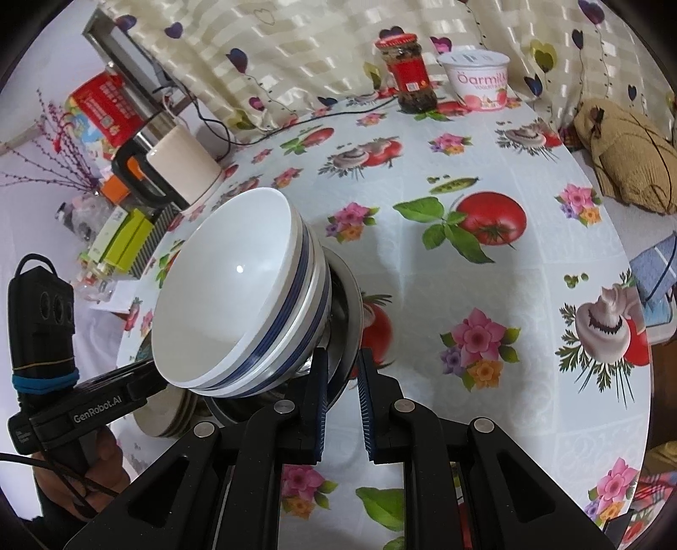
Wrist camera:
Can you tell how far the spot at pixel [528, 374] is from the camera (centimeters)? Number only. 13.1
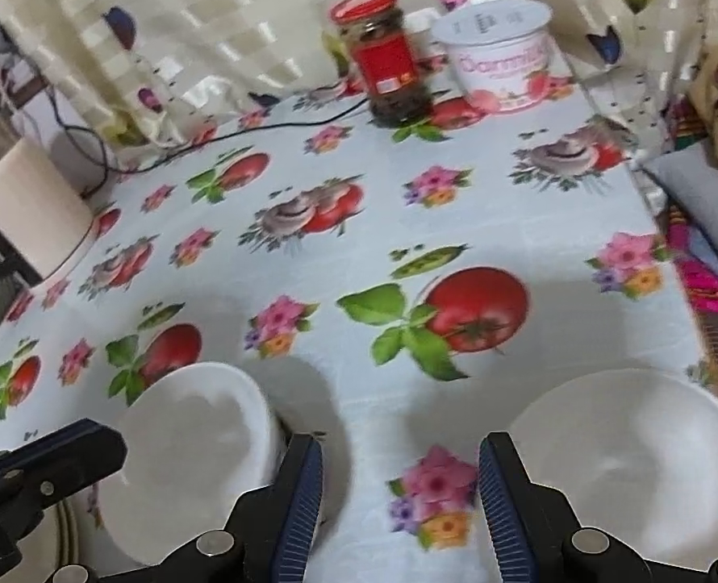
Can you tell how far the spot at pixel [489, 179] is from the camera (centimeters)? Number only. 37.8
